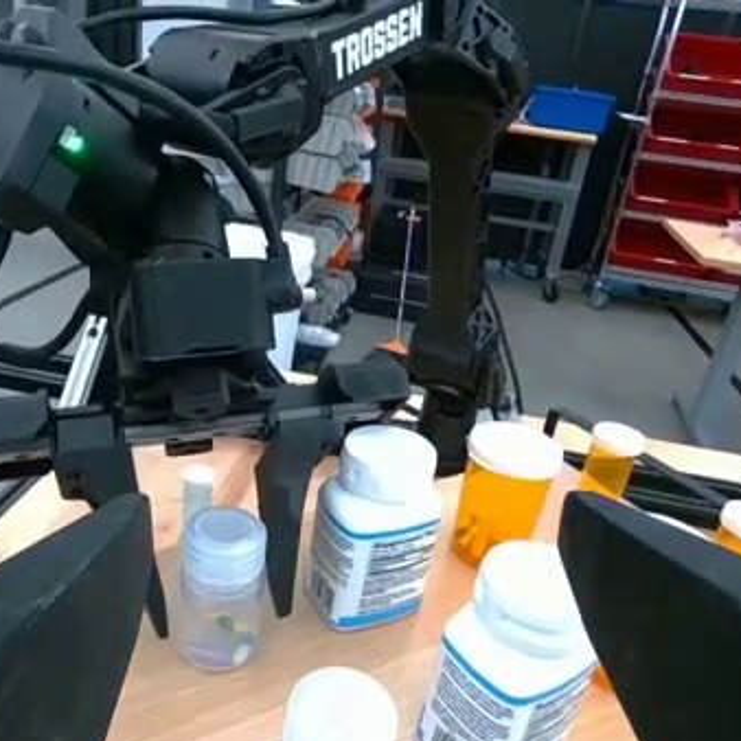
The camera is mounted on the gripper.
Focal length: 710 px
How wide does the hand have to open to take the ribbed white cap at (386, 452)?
about 3.8 cm
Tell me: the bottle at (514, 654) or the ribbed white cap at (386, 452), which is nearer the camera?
the bottle
